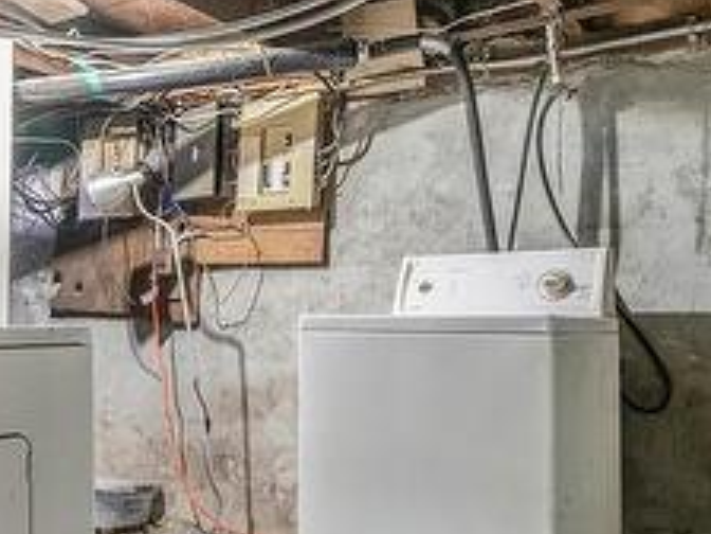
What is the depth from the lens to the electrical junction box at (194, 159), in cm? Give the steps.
Opposite edges: (201, 107), (193, 202)
Physical span parallel to the image plane ≈ 38.6 cm
Span in pixels = √((201 - 193)² + (202 - 107)²) = 95 px
Focal length ≈ 790 px
Distance from the camera = focal length × physical span / span in pixels = 790 × 38.6 / 95 = 321.0 cm
